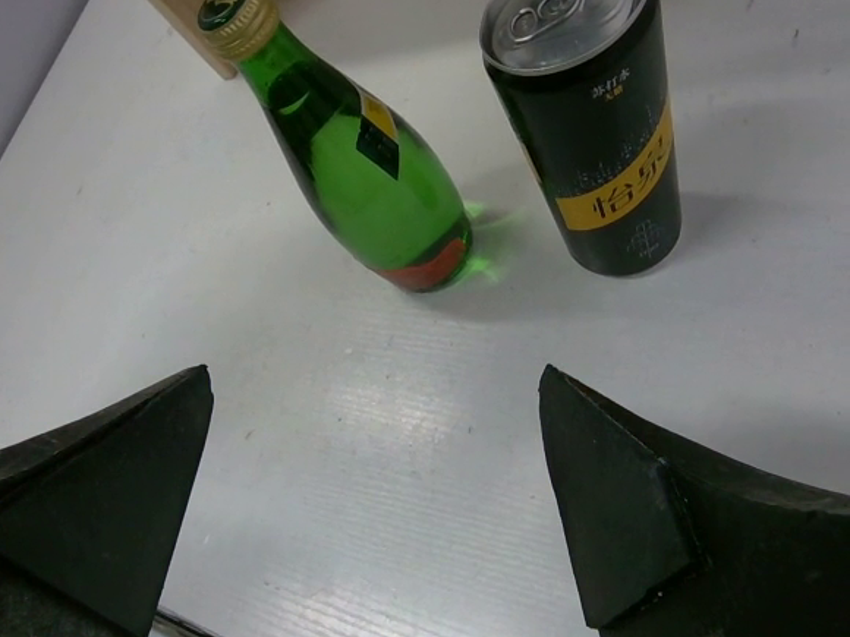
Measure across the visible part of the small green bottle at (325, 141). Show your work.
Actual span ≈ 4.8 cm
Endpoints: (293, 170), (374, 98)
Span in the image = sqrt((374 - 293)^2 + (170 - 98)^2) = 108 px
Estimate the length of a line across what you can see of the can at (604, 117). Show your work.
Actual span ≈ 5.7 cm
Endpoints: (513, 127), (670, 110)
Span in the image = sqrt((670 - 513)^2 + (127 - 110)^2) = 158 px
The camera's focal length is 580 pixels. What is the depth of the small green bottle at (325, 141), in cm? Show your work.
Distance from the camera = focal length * actual span / span in the image = 580 * 4.8 / 108 = 25.8 cm
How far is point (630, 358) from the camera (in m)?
0.274
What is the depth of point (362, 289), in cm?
36.6
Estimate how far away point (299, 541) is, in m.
0.316
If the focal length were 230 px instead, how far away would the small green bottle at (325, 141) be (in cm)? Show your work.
Distance from the camera = focal length * actual span / span in the image = 230 * 4.8 / 108 = 10.2 cm
